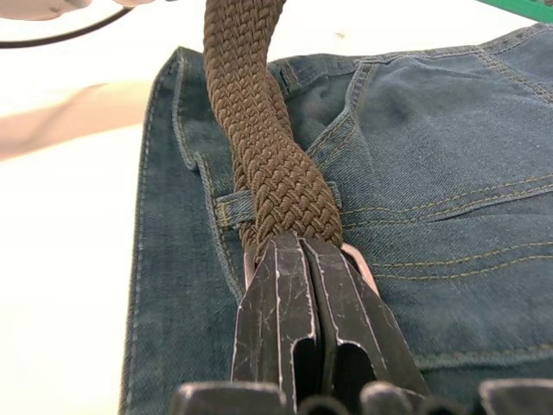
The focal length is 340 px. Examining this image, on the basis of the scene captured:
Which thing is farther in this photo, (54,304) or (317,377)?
(54,304)

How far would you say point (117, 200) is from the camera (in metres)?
0.160

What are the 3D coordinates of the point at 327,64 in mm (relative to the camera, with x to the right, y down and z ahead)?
(33, -101, 235)

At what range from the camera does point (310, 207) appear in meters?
0.111

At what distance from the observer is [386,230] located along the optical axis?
138 mm

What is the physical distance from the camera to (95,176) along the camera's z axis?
171mm

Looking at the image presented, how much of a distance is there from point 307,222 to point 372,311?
4.6 cm

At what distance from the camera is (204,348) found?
10.8 cm

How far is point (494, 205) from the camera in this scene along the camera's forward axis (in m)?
0.152

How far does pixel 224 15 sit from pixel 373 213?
0.108 meters

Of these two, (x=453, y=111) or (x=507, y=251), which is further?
(x=453, y=111)

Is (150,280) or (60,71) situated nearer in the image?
(150,280)

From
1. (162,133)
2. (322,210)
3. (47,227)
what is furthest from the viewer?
(162,133)

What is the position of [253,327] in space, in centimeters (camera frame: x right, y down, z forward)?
(-0.5, 2.1, 6.3)

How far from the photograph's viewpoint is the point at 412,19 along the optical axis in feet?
1.037

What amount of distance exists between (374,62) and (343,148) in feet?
0.370

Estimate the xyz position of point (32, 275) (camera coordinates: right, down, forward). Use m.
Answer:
(-0.097, 0.025, 0.132)

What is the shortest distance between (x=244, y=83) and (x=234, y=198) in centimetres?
5.2

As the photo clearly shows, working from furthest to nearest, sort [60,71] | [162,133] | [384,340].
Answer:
[60,71] > [162,133] > [384,340]

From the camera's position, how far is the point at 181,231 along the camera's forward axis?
0.143 m

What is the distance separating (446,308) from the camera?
114 millimetres

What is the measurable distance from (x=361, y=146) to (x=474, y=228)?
6.5 cm

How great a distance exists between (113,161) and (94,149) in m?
0.017
